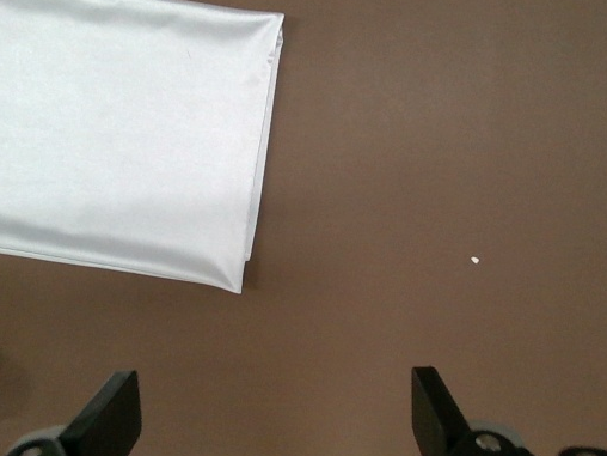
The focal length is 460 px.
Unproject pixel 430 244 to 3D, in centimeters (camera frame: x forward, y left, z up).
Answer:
(59.2, -16.3, -2.1)

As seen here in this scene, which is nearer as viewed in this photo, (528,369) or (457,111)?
(457,111)

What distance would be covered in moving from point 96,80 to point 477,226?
1.689 feet

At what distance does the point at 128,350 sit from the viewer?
630 mm

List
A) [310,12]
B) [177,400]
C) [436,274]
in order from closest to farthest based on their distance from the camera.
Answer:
[310,12]
[436,274]
[177,400]

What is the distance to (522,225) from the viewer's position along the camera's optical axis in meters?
0.58

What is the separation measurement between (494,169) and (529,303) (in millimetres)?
182

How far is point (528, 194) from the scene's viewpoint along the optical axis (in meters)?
0.58

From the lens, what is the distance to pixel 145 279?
2.012 feet

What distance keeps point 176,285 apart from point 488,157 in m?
0.43

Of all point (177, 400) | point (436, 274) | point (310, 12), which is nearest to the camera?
point (310, 12)

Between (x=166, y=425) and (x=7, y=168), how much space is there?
40.2 cm

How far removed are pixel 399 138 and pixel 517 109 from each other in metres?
0.15

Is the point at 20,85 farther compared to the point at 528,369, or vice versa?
the point at 528,369

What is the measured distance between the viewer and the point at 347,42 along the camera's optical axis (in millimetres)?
555

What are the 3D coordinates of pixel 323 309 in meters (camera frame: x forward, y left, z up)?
(0.611, -0.026, -0.106)

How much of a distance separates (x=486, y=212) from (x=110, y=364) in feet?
1.76

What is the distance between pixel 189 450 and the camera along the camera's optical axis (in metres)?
0.65

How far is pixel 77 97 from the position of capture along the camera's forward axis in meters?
0.57

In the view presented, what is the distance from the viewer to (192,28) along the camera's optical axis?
55.5 cm

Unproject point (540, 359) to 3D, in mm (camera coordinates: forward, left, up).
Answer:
(611, -313, -173)

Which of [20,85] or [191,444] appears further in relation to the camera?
[191,444]

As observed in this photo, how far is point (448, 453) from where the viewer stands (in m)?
0.11
